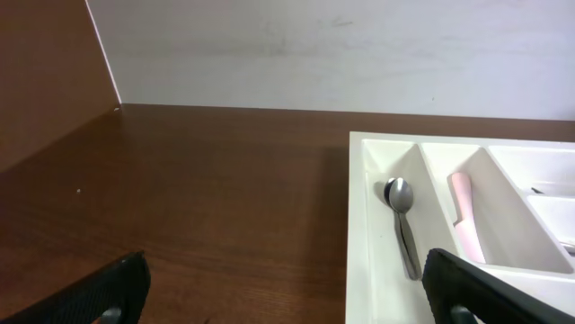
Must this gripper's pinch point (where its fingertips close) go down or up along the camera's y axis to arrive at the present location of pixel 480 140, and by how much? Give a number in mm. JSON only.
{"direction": "up", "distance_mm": 63}

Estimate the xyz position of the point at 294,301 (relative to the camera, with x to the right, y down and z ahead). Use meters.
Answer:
(0.005, 0.125, 0.262)

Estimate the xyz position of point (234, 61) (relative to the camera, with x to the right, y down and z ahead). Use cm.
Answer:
(-11.2, -21.1, 61.0)

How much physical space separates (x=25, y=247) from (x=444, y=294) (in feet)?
1.411

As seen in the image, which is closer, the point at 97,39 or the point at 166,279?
the point at 166,279

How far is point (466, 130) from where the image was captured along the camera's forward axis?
0.527 metres

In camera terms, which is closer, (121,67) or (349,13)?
(349,13)

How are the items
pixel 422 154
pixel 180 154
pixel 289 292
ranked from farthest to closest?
1. pixel 180 154
2. pixel 422 154
3. pixel 289 292

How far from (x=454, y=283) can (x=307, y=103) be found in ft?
1.888

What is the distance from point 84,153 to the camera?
1.685 ft

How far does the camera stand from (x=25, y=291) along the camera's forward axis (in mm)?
282

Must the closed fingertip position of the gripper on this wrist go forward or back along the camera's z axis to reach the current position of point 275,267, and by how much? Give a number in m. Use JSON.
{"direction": "forward", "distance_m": 0.199}

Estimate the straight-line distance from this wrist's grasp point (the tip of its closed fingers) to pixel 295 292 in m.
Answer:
0.195

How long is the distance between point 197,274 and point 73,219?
20.4 centimetres

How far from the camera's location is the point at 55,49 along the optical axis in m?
0.540

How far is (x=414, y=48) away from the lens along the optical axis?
0.533 m

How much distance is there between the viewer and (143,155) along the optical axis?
19.65 inches

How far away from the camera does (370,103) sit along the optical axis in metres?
0.605

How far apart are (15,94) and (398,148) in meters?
0.619

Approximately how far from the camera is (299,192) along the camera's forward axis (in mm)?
393

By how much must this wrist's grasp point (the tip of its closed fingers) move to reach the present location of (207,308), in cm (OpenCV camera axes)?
(-7.2, 9.7, 16.5)

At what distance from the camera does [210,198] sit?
15.39 inches

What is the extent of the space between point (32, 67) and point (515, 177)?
2.562 feet

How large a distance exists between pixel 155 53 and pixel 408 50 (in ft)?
1.708

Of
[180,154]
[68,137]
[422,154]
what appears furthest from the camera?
[68,137]

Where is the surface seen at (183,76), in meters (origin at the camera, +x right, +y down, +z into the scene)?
(-0.235, -0.192, 0.650)
